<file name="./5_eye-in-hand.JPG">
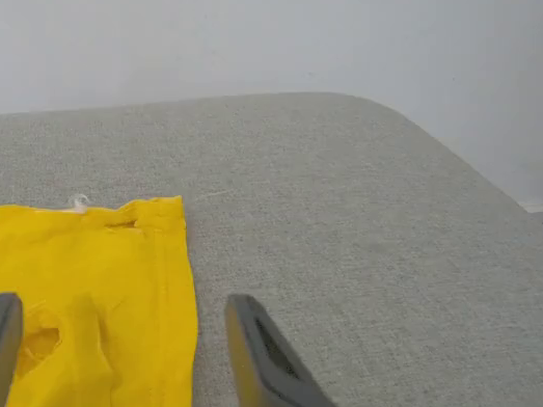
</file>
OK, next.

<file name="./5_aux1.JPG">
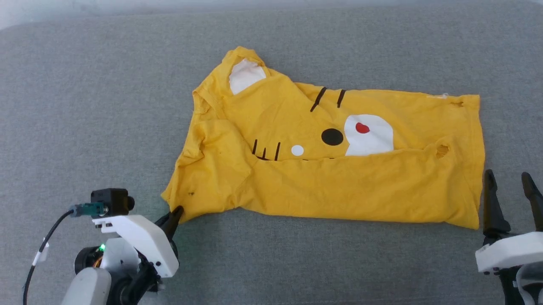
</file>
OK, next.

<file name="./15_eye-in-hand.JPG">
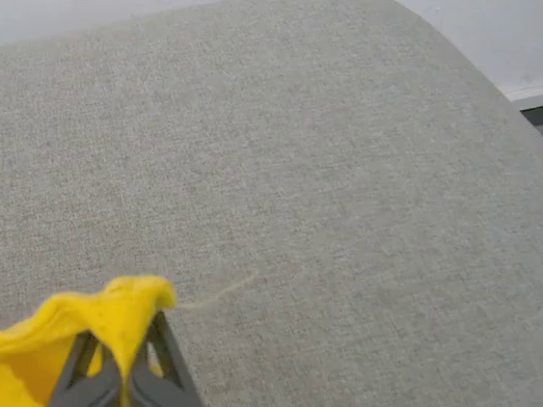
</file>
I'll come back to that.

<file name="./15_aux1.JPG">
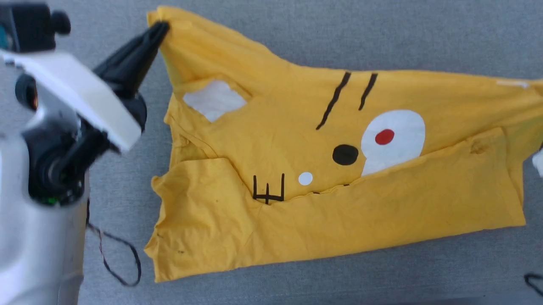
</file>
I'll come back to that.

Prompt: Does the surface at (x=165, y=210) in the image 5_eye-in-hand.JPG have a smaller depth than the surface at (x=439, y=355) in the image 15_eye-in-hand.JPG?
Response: Nope.

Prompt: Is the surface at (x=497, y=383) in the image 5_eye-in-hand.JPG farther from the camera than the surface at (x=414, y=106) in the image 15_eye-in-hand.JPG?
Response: Nope.

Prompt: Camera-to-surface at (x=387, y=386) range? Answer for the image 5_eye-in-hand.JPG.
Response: 226 mm.

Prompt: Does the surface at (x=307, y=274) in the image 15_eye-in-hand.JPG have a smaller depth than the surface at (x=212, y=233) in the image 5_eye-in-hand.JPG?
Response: Yep.

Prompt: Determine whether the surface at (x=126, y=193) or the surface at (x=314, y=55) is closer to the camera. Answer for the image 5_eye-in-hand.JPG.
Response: The surface at (x=126, y=193).

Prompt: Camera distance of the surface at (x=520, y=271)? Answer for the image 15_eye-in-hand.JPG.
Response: 249 mm.

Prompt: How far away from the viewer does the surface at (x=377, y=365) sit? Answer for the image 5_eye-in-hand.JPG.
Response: 234 mm.

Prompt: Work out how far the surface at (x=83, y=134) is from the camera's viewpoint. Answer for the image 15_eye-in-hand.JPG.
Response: 259 mm.

